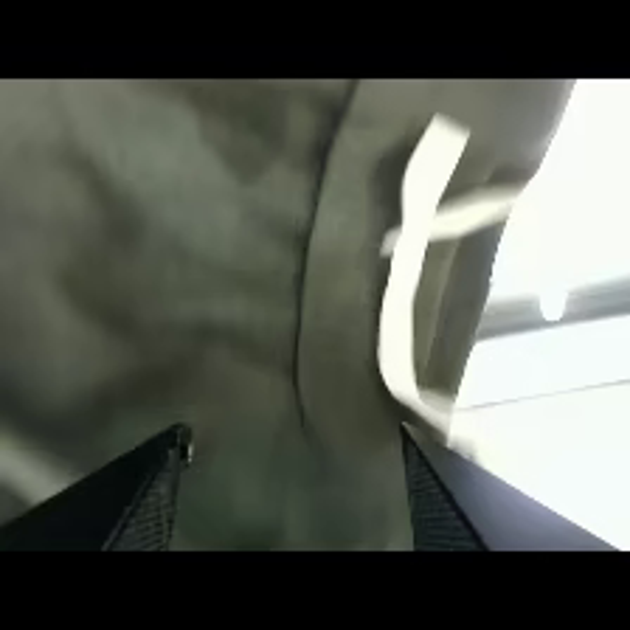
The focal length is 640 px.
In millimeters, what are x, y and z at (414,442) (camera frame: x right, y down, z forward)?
(33, 22, 152)

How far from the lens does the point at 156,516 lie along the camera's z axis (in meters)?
0.140

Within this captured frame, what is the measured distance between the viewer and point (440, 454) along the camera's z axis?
0.474 ft

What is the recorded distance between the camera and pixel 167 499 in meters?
0.149

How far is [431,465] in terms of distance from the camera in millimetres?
139

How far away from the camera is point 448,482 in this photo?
13.1 centimetres

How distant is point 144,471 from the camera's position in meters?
0.133

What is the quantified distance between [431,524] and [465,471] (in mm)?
15

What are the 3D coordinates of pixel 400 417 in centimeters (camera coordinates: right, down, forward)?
(5.1, 2.8, 26.0)

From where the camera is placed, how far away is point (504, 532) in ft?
0.357

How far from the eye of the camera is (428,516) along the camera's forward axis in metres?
0.143

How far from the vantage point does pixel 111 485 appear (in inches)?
4.93

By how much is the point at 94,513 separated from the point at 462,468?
75 millimetres

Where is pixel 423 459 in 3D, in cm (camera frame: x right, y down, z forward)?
(3.3, 2.5, 14.4)
